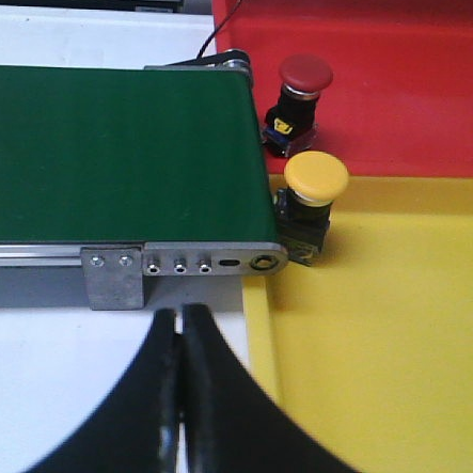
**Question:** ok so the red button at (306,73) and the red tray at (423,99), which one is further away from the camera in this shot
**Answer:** The red tray, by depth.

